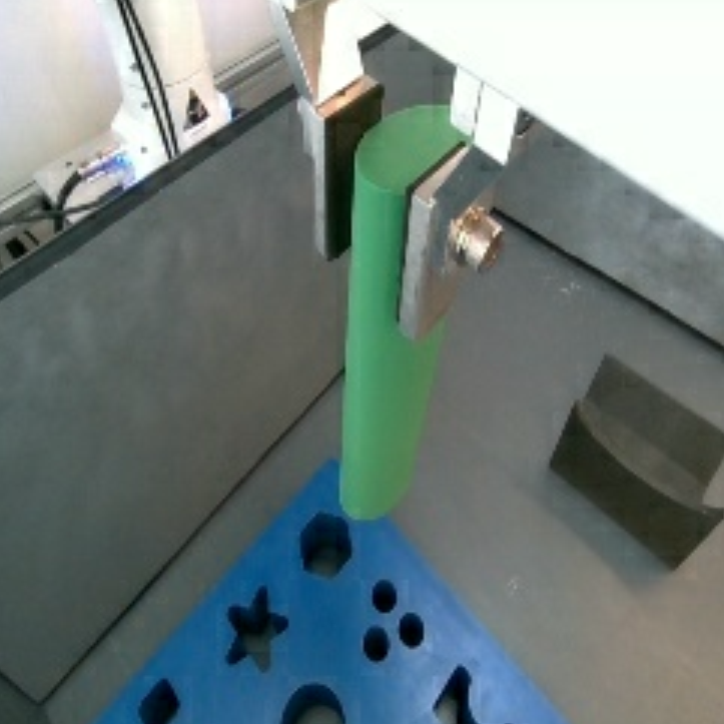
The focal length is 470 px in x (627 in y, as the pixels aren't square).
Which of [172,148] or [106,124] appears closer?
[172,148]

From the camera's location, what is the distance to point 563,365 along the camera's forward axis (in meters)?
0.52

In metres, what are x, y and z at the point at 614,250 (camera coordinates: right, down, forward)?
(0.306, -0.101, 0.575)

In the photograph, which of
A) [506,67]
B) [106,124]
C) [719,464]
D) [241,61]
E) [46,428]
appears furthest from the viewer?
[241,61]

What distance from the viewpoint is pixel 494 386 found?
0.51m

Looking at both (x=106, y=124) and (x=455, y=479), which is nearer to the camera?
(x=455, y=479)

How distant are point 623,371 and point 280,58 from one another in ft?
2.57

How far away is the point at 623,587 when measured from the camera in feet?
1.31

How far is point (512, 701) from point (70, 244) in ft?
1.38

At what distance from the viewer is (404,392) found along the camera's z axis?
0.577 ft

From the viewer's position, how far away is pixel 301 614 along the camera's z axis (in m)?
0.34

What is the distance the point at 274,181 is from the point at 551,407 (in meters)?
0.33

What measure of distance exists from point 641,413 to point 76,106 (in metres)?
0.85

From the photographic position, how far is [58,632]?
361 millimetres

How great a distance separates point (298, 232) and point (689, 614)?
17.04 inches

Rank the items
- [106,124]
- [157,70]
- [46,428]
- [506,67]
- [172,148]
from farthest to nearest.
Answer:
[106,124] → [172,148] → [157,70] → [46,428] → [506,67]

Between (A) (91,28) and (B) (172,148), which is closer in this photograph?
(B) (172,148)

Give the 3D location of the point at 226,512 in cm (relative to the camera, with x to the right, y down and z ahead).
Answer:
(-12.7, 10.6, 43.7)

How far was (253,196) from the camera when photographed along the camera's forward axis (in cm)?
46.1

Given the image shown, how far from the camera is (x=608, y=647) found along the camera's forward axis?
376 mm

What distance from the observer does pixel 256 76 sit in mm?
888

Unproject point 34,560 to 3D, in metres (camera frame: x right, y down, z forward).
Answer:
(-0.253, 0.115, 0.354)

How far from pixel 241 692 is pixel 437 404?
0.28 m
